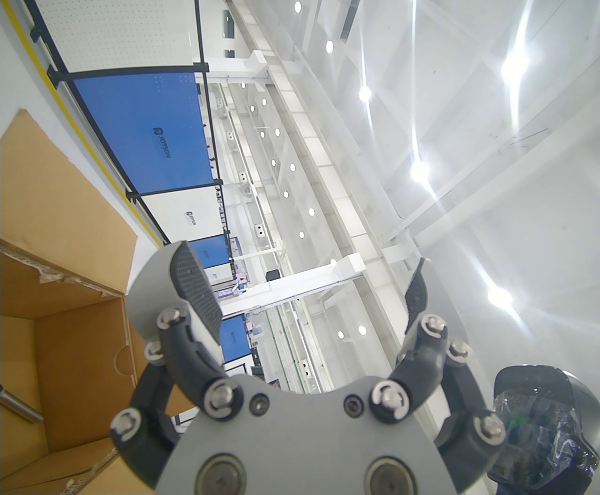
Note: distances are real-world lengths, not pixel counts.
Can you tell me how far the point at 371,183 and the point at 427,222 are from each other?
60.53 inches

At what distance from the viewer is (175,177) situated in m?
2.559

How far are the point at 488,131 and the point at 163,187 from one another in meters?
4.664

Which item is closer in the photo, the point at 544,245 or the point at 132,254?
the point at 132,254

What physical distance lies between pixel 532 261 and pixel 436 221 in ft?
5.360

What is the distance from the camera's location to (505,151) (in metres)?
3.171

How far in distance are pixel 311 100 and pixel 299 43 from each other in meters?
1.771

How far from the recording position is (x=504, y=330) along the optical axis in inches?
143.49

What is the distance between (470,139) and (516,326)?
10.320 ft

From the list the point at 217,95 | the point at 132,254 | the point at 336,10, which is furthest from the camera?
the point at 217,95

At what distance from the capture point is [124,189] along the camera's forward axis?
7.853 feet

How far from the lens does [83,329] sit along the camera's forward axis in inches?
14.21

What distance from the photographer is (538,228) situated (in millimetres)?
2964

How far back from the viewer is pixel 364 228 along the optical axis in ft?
18.638

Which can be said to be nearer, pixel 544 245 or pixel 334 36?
pixel 544 245

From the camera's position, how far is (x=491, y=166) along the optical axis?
132.91 inches

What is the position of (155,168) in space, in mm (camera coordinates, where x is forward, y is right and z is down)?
(2366, -1641, -860)

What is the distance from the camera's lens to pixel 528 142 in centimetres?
288.4

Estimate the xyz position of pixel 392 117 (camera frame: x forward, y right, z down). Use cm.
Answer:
(448.7, 174.1, -264.4)

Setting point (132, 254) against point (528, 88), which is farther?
point (528, 88)

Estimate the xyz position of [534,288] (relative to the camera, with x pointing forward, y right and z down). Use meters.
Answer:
(3.139, 3.408, 0.624)

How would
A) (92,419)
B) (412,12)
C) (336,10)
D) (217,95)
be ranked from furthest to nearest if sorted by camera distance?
1. (217,95)
2. (336,10)
3. (412,12)
4. (92,419)

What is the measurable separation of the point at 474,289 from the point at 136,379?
4945mm
